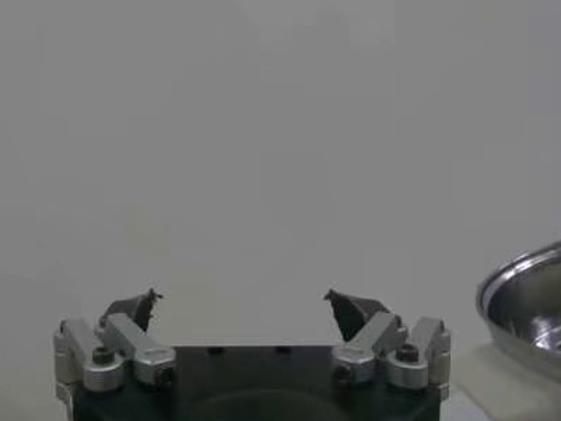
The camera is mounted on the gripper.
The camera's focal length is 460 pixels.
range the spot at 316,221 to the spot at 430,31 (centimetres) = 26.7
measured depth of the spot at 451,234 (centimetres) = 61.9
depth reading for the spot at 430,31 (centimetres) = 57.4
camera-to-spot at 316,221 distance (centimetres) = 59.8
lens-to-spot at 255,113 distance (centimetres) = 56.8
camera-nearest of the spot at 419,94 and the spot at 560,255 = spot at 560,255
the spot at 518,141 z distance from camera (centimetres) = 60.7
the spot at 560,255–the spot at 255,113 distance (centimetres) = 34.4
